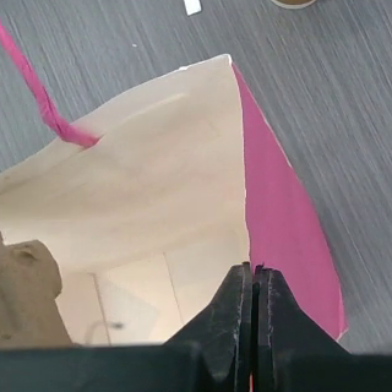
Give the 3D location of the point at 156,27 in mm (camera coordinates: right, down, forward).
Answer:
(-36, -160, 474)

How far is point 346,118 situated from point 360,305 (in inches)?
6.87

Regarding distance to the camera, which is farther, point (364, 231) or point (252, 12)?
point (252, 12)

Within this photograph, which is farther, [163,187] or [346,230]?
[163,187]

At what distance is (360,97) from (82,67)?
0.866ft

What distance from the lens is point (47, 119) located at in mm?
473

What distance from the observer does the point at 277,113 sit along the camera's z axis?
448 mm

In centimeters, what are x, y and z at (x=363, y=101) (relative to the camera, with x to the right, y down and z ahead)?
(15.7, -9.0, 43.9)

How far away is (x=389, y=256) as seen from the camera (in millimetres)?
417

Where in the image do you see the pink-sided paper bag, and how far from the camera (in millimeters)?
(156, 185), 473 millimeters

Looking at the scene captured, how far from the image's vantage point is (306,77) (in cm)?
44.9

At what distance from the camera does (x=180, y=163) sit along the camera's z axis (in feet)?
1.556

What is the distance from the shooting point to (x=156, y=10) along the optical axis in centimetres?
47.7

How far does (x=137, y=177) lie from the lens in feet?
1.566

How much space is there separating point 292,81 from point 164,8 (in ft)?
0.461

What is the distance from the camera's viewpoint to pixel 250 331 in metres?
0.092

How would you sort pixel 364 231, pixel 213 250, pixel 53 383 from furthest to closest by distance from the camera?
pixel 213 250 > pixel 364 231 > pixel 53 383
